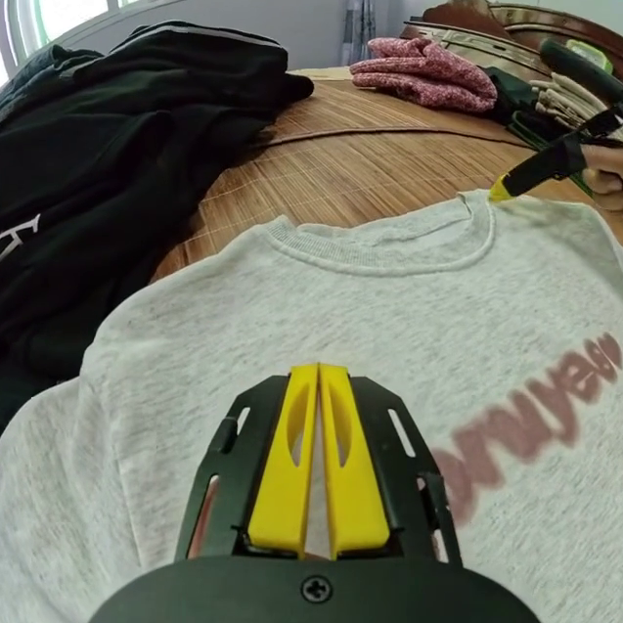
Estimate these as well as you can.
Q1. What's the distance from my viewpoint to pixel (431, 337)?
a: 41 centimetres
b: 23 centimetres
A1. b: 23 centimetres

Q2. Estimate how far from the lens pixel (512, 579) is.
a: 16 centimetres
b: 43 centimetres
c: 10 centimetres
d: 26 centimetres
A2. c: 10 centimetres

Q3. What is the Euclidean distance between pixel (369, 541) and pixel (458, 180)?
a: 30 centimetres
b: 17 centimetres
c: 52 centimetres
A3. c: 52 centimetres

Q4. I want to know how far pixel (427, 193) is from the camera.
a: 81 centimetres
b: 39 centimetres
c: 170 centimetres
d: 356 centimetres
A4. b: 39 centimetres

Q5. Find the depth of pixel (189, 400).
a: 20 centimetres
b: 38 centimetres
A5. a: 20 centimetres

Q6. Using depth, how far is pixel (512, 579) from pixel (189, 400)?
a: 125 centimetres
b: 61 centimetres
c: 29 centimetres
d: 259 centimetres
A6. c: 29 centimetres

